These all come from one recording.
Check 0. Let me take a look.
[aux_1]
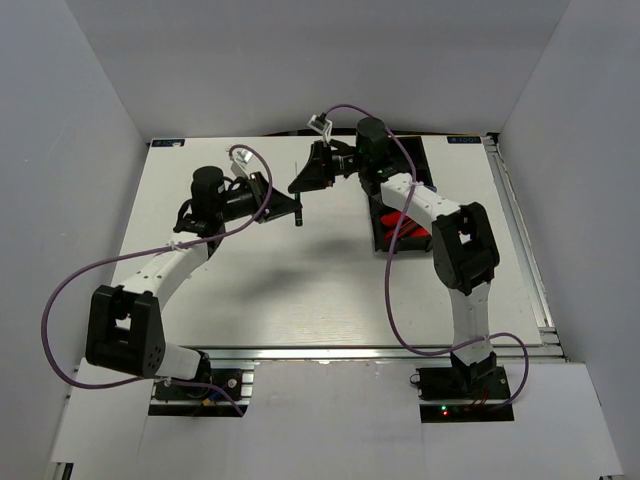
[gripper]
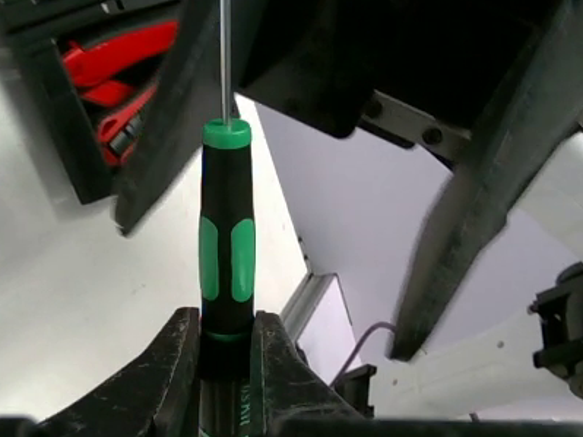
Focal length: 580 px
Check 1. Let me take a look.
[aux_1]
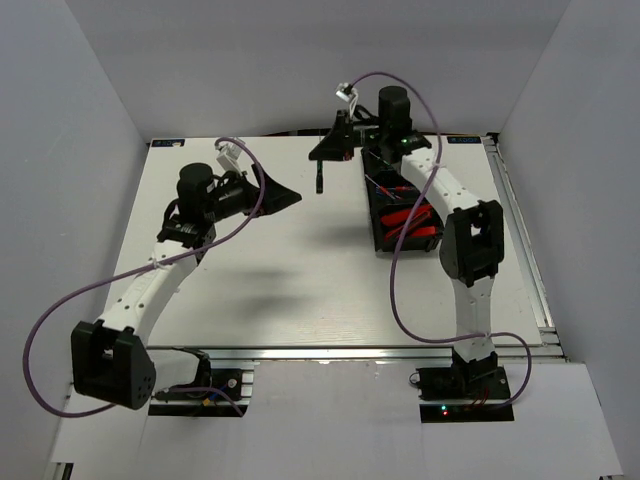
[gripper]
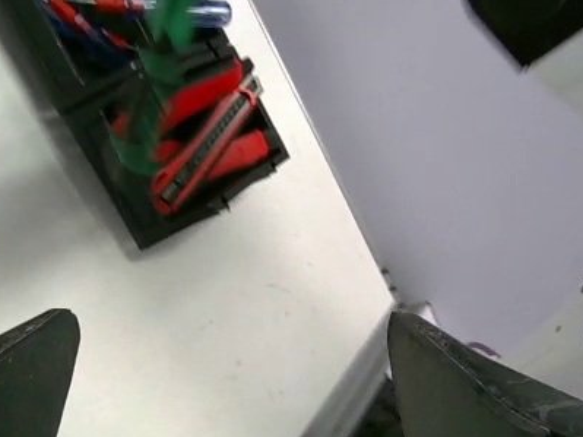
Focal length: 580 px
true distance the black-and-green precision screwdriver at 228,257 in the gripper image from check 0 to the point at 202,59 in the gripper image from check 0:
4.3 cm
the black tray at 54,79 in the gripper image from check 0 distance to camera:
37.6 cm
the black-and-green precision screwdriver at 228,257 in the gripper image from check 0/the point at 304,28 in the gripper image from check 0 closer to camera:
the black-and-green precision screwdriver at 228,257 in the gripper image from check 0
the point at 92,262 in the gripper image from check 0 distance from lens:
43.1 cm
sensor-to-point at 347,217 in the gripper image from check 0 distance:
85.4 cm
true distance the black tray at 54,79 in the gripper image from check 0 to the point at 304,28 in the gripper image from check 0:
26.6 cm
